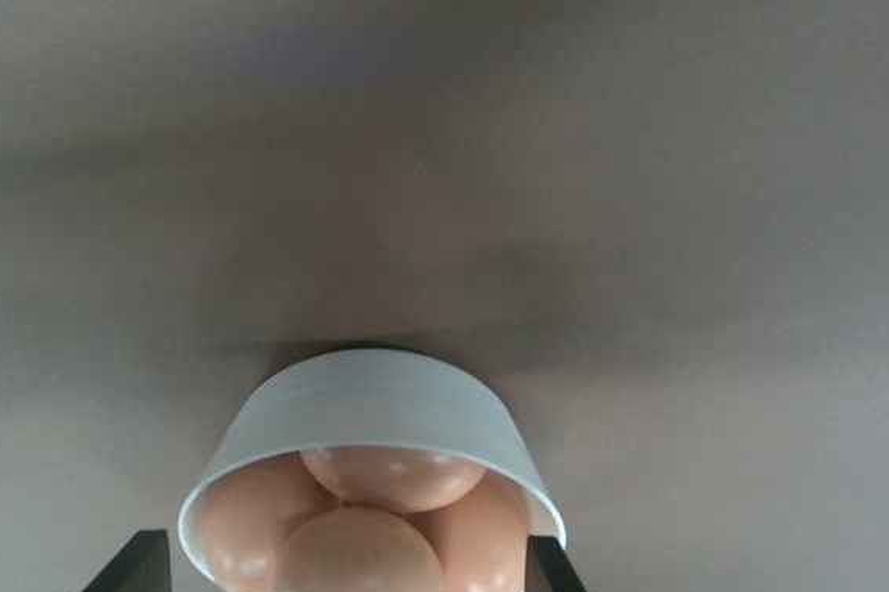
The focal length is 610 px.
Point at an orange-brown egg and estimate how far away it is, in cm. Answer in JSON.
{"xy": [360, 591], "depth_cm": 15.4}
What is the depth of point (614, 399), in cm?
20.5
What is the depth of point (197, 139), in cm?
14.2
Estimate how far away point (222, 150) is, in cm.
14.4
